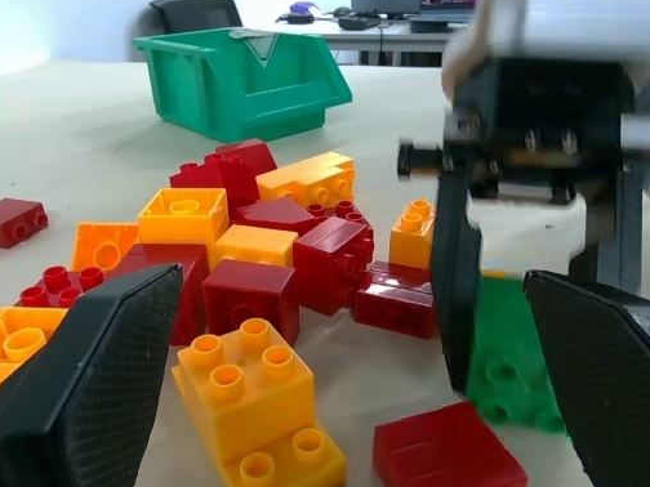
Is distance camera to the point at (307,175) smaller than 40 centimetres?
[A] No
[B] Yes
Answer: [B]
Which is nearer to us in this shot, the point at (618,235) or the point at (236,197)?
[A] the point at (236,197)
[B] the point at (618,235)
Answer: [B]
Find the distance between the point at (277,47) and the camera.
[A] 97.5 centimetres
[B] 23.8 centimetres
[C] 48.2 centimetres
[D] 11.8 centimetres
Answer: [C]
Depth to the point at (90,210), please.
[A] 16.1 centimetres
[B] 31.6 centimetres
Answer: [B]
